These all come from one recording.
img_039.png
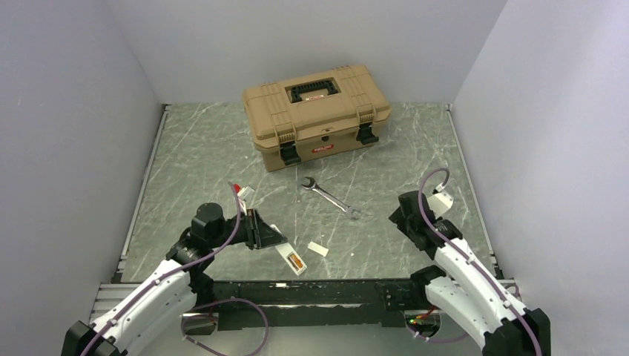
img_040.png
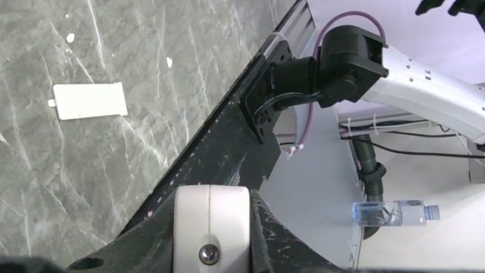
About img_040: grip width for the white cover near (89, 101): 2.5 centimeters
